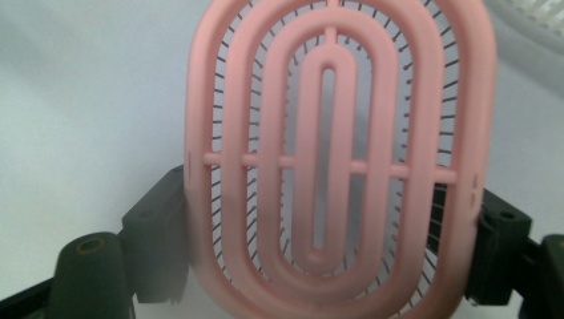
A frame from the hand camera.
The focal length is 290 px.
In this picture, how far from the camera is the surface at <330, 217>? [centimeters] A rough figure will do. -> 7 cm
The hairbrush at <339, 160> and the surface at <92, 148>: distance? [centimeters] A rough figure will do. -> 16 cm
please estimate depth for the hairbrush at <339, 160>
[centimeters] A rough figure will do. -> 7 cm
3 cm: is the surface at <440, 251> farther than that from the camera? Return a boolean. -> true
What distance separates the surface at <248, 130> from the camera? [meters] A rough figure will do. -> 0.07 m
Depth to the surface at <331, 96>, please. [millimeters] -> 144 mm
